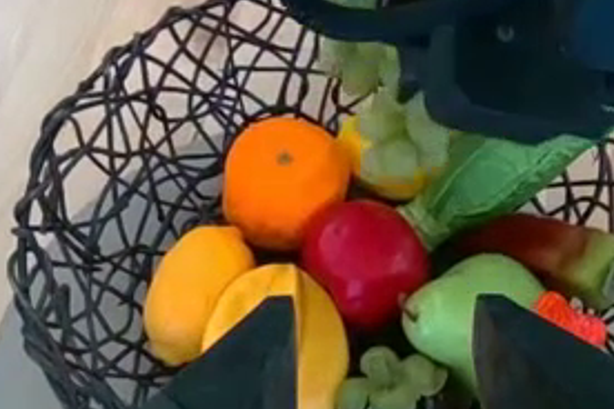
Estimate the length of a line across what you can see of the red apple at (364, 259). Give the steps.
Physical size ≈ 5.6 cm
Endpoints: (328, 288), (411, 224)
Size in the image = √((411 − 328)² + (288 − 224)²) = 105 px
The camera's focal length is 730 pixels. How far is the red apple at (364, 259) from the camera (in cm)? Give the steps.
Distance = focal length × physical size ÷ size in the image = 730 × 5.6 ÷ 105 = 38.9 cm
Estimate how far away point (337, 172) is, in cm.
41.1
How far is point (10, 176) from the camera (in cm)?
46.7
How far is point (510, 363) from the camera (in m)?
0.09
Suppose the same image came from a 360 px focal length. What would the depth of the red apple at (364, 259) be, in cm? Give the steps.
Distance = focal length × physical size ÷ size in the image = 360 × 5.6 ÷ 105 = 19.2 cm
